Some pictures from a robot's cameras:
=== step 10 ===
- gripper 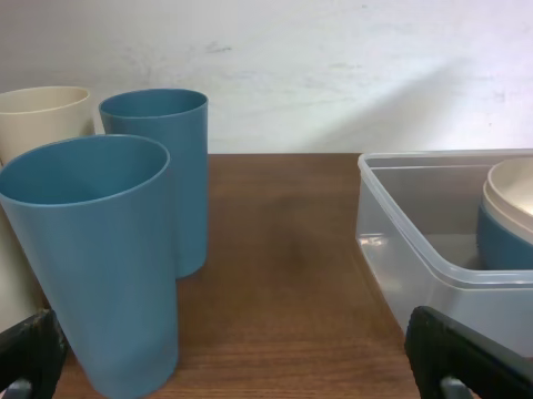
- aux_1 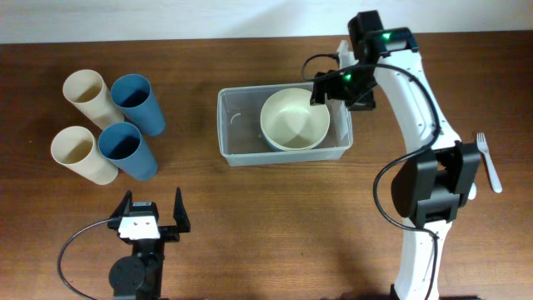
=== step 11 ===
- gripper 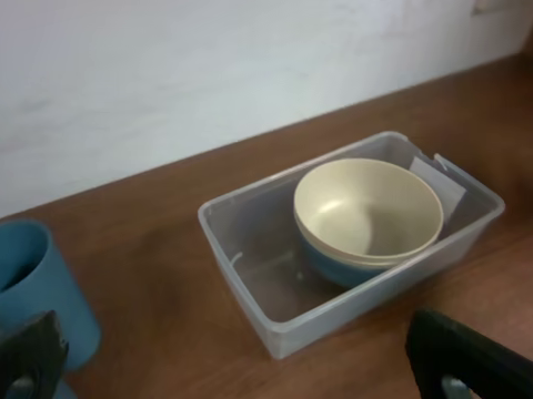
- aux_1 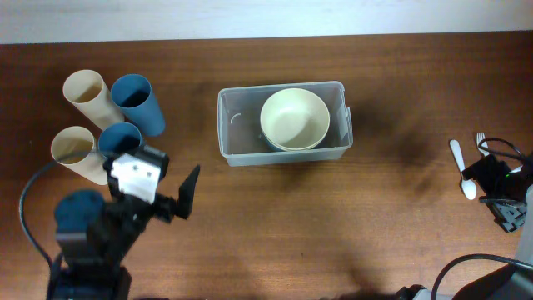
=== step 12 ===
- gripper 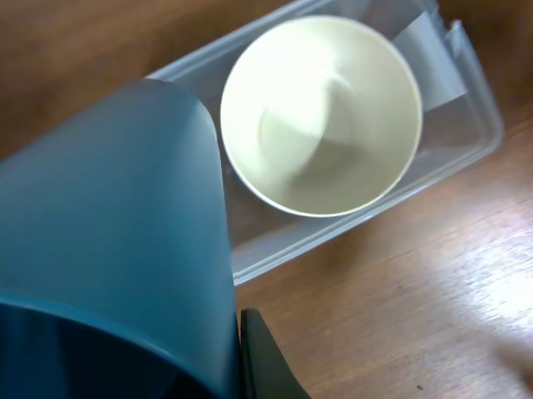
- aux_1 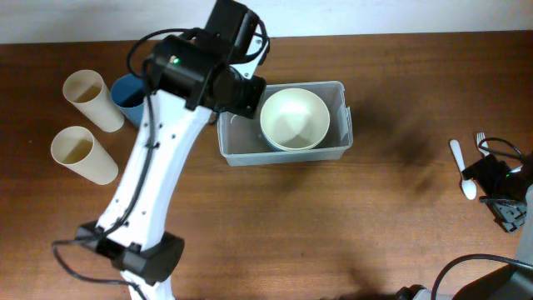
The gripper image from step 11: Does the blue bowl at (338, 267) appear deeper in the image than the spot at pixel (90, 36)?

No.

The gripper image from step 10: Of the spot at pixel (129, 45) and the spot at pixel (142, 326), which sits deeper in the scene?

spot at pixel (129, 45)

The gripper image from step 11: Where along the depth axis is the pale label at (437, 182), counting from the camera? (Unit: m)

0.491

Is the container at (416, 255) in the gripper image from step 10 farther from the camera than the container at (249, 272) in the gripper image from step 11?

No.

